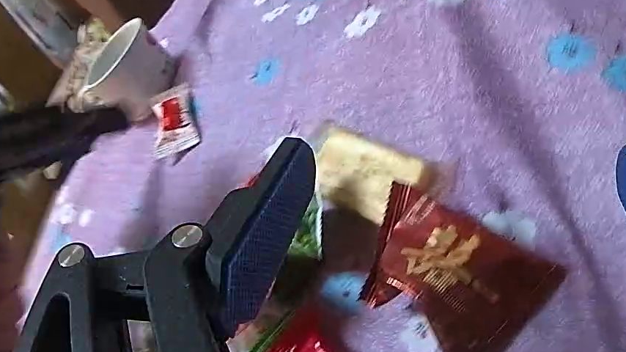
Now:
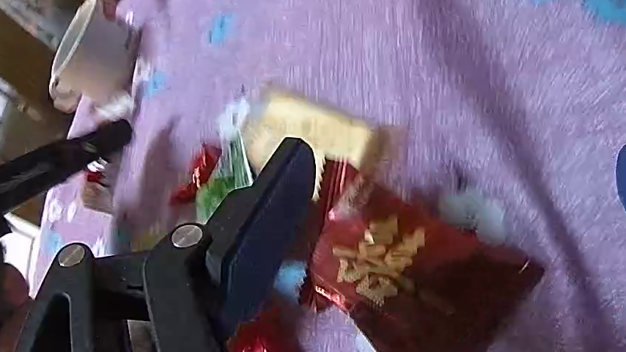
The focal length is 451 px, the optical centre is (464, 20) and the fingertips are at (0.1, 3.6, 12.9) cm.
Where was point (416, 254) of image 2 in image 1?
[472, 253]
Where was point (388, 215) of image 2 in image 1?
[447, 225]
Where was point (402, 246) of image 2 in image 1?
[460, 247]
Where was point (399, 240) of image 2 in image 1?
[458, 243]
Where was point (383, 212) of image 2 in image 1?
[443, 222]
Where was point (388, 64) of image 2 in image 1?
[440, 112]
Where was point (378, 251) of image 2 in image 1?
[440, 251]
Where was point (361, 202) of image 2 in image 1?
[423, 215]
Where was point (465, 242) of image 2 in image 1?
[507, 247]
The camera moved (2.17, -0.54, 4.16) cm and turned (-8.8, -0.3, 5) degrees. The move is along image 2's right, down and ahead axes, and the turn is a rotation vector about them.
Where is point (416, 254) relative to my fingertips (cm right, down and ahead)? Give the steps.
Match in image 1: (472, 253)
Lens distortion: noticeable, but triangulation still works here
Corrected for the turn = (472, 253) rotated by (8.8, 0.3, -5) degrees = (490, 170)
Shift in y = 170 − 254 = -84 px
Pixels from centre = 170 − 20 = 150 px
Depth = (focal length × move down − pixels from centre × move ahead) / shift = (451 × (-0.54) − 150 × 4.16) / (-84) = (-243.54 − 624) / (-84) = -867.54 / (-84) = 10.3 cm
Right of the camera ≈ -1.2 cm
Down from the camera ≈ 5.9 cm
From the fingertips = (right, down, depth) − fingertips = (-1.2, 5.9, 10.3) − (0.1, 3.6, 12.9) = (-1.3, 2.3, -2.6) cm
Between the fingers? maybe
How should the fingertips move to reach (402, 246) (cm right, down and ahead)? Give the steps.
Match in image 1: (460, 247)
Lens distortion: noticeable, but triangulation still works here
Corrected for the turn = (460, 247) rotated by (8.8, 0.3, -5) degrees = (478, 165)
Shift in y = 165 − 246 = -81 px
Pixels from centre = 165 − 20 = 145 px
Depth = (focal length × move down − pixels from centre × move ahead) / shift = (451 × (-0.54) − 145 × 4.16) / (-81) = (-243.54 − 603.2) / (-81) = -846.74 / (-81) = 10.5 cm
Right of the camera ≈ -1.6 cm
Down from the camera ≈ 5.8 cm
From the fingertips = (right, down, depth) − fingertips = (-1.6, 5.8, 10.5) − (0.1, 3.6, 12.9) = (-1.7, 2.2, -2.4) cm
Between the fingers? maybe
